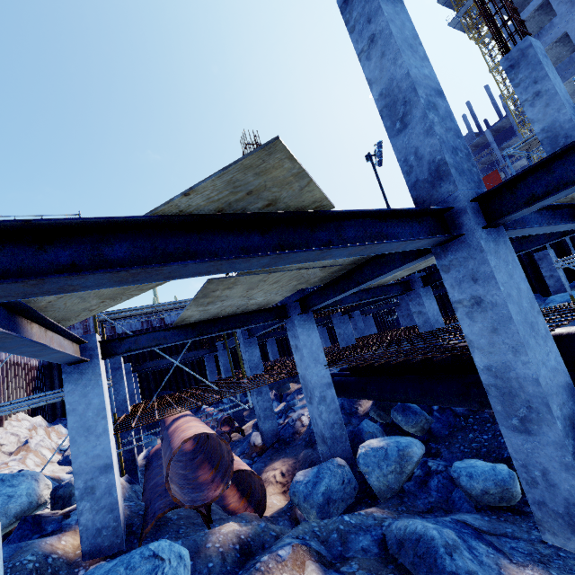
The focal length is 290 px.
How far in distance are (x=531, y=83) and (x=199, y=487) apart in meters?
11.7

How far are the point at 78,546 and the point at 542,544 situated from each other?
7342mm

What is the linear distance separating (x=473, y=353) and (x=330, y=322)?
16800 mm

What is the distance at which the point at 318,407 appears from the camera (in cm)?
722

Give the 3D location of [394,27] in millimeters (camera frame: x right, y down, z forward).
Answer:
(1481, -3587, 3965)

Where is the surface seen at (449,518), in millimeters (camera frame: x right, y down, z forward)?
(2424, 3458, 4297)

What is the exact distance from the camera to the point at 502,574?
10.7 feet

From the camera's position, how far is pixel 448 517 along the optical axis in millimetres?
4672

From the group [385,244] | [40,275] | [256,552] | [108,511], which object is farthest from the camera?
[108,511]

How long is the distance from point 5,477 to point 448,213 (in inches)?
382

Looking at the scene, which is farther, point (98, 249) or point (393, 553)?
point (393, 553)

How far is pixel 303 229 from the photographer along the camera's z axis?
2660mm

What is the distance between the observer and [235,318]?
7301 millimetres

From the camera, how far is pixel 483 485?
4801 millimetres

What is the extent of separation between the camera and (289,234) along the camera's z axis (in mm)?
2580

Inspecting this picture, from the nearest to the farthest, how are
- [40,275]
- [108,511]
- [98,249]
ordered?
[40,275] < [98,249] < [108,511]

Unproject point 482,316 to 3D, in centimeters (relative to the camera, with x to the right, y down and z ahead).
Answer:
(231, 35, 341)

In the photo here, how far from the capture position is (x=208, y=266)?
7.00 ft

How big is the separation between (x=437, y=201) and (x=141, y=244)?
3.48 meters

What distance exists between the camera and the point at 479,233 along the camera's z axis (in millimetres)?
3340

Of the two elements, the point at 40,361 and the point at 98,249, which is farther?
the point at 40,361

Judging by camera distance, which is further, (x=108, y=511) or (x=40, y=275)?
(x=108, y=511)

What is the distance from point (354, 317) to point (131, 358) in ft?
58.2
